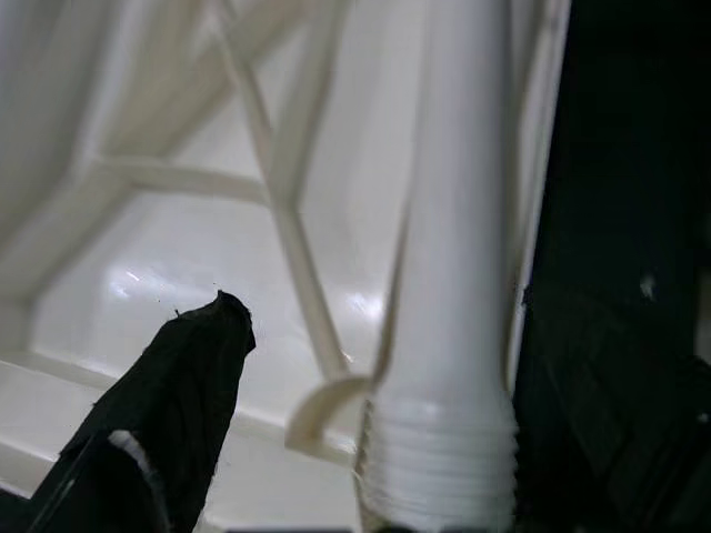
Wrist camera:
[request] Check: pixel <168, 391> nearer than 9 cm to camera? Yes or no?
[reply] yes
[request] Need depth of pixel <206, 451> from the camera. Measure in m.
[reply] 0.076 m
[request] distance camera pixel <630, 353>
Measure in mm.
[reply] 71 mm
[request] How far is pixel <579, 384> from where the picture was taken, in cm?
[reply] 8.2 cm
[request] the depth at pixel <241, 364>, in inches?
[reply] 3.8 in
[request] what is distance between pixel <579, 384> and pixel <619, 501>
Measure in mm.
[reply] 20 mm
